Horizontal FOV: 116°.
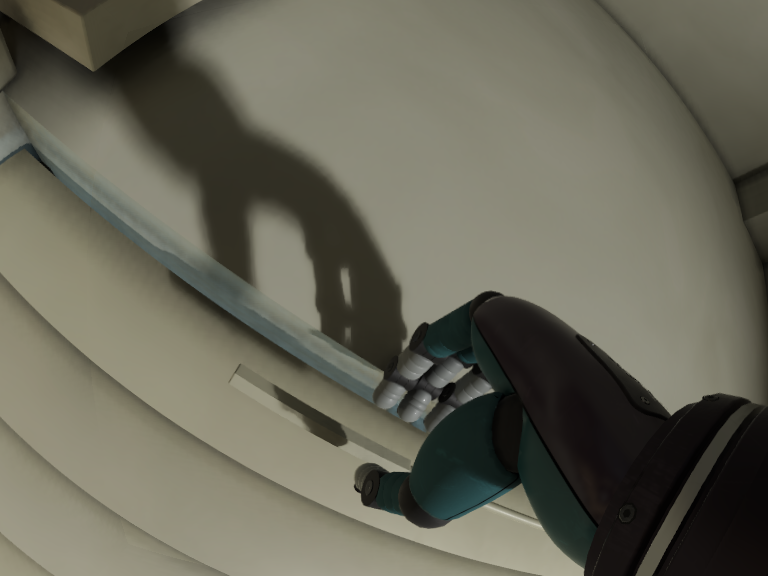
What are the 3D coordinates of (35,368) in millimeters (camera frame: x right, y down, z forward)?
(-238, 55, 177)

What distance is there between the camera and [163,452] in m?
0.205

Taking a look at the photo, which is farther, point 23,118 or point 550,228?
point 550,228

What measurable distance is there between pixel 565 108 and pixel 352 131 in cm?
33.1

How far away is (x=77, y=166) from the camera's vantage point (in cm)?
20.5

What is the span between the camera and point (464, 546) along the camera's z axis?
26.1cm

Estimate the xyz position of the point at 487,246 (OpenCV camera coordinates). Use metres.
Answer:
(0.084, -0.034, 0.298)

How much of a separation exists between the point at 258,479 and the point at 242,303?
0.129 meters

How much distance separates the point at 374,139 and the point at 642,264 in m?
0.374

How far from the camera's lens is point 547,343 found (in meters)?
0.097

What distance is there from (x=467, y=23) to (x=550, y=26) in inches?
10.11

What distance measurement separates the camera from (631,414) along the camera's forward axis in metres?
0.069

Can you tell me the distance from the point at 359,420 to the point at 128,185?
230mm

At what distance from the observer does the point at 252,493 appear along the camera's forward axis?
0.733 ft

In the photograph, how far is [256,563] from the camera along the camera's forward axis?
20.1 centimetres

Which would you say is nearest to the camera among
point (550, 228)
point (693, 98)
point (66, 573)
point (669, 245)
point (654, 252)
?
point (66, 573)

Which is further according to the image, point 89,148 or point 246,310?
point 246,310

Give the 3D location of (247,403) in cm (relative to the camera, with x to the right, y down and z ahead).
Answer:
(-9.1, 7.7, 23.4)

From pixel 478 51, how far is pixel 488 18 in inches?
4.35

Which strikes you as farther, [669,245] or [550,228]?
[669,245]

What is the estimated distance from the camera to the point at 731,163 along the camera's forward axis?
2.956ft

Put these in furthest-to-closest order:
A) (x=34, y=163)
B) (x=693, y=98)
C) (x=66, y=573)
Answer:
(x=693, y=98), (x=34, y=163), (x=66, y=573)

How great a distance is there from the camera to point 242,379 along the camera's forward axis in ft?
0.573
